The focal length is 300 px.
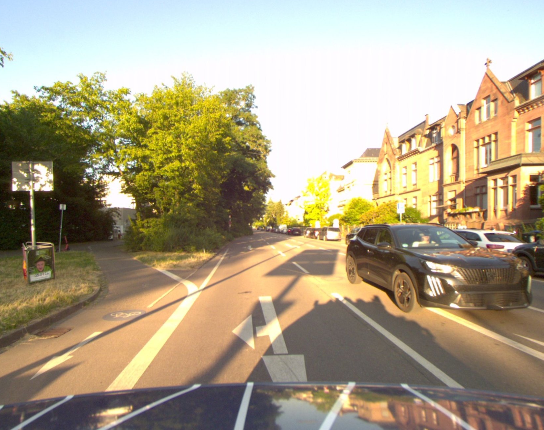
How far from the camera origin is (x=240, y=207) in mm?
58418

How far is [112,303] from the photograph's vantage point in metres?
6.58

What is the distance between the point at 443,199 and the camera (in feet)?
107

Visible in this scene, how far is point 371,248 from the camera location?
270 inches

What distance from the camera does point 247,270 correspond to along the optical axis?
11.4 m

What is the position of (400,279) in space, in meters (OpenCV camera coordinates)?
(2.31, 1.19, 5.56)

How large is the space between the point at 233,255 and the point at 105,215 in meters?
23.8

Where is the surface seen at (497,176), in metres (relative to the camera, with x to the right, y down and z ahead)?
(16.28, -2.73, 23.31)

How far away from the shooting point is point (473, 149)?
28.3 m

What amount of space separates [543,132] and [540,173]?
3.07 meters

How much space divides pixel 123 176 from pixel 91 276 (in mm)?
12323

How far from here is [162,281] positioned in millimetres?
9280

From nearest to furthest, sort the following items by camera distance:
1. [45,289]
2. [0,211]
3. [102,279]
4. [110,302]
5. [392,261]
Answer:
1. [392,261]
2. [110,302]
3. [45,289]
4. [102,279]
5. [0,211]

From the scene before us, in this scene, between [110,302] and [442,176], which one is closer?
[110,302]

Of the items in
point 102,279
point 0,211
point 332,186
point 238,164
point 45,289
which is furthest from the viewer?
point 332,186

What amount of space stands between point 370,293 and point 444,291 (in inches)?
113

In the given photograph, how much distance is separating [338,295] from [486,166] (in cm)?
2649

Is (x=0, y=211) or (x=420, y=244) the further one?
(x=0, y=211)

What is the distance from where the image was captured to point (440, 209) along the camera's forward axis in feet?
109

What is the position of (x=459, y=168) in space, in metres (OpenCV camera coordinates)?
(17.69, -4.32, 30.34)

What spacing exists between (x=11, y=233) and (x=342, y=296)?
22.1m

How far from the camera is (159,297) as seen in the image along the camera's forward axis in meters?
7.29

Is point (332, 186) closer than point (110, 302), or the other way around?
point (110, 302)
